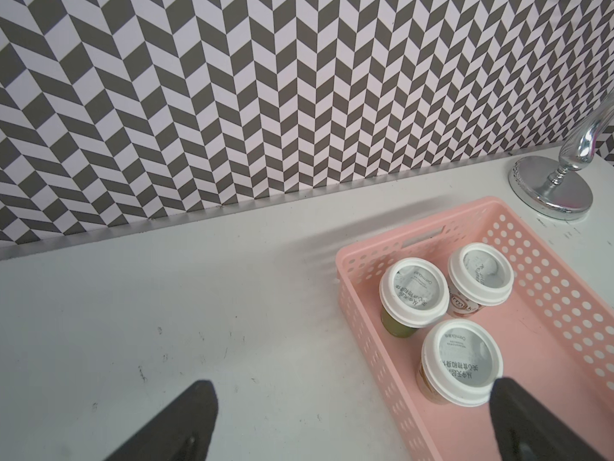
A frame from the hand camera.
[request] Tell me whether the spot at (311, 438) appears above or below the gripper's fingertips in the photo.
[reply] below
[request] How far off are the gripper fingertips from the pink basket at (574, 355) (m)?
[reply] roughly 0.396m
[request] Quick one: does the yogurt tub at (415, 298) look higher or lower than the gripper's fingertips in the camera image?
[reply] higher
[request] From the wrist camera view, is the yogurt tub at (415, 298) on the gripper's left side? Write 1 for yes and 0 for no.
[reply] 0
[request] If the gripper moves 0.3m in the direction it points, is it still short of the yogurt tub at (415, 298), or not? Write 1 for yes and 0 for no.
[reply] 0
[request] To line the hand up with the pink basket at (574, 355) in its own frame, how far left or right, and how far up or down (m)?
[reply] right 0.288m and down 0.204m
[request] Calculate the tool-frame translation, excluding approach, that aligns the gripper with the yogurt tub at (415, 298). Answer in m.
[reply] right 0.083m and down 0.116m
